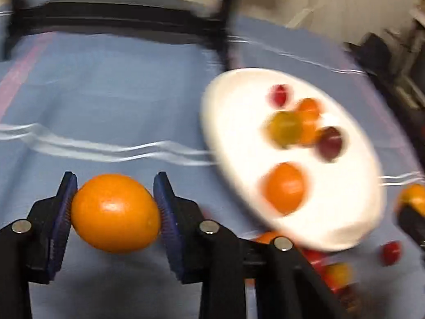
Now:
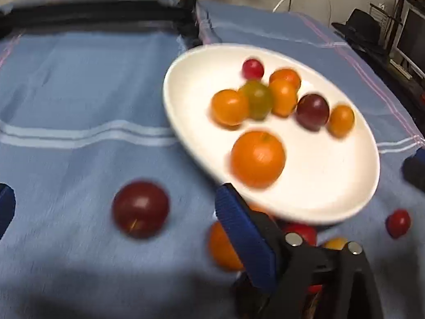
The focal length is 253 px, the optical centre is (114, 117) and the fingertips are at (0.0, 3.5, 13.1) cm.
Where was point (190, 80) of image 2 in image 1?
[227, 102]
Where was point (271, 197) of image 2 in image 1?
[294, 224]
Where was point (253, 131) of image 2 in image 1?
[286, 164]
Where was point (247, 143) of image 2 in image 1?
[280, 174]
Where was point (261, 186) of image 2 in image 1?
[286, 213]
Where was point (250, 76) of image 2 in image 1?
[279, 103]
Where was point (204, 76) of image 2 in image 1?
[239, 98]
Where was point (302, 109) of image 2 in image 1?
[322, 140]
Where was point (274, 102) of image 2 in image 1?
[301, 132]
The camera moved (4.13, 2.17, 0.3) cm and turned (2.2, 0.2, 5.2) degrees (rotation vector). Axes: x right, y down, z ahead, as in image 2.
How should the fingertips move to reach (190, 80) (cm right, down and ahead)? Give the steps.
Same point in image 1: (227, 102)
Lens distortion: too large to triangulate
Estimated depth ≈ 26.7 cm
Right of the camera ≈ 8.4 cm
Down from the camera ≈ -4.0 cm
From the fingertips = (right, down, depth) - fingertips = (8.4, -4.0, 26.7) - (0.0, 3.5, 13.1) = (8.4, -7.5, 13.6) cm
Would the fingertips close on that exact spot? no
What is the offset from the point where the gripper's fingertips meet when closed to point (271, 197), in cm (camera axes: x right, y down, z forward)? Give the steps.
Same point in image 1: (294, 224)
Lens distortion: too large to triangulate
Estimated depth ≈ 16.3 cm
Right of the camera ≈ 12.4 cm
Down from the camera ≈ 6.3 cm
From the fingertips = (right, down, depth) - fingertips = (12.4, 6.3, 16.3) - (0.0, 3.5, 13.1) = (12.4, 2.8, 3.2) cm
Would the fingertips close on that exact spot? no
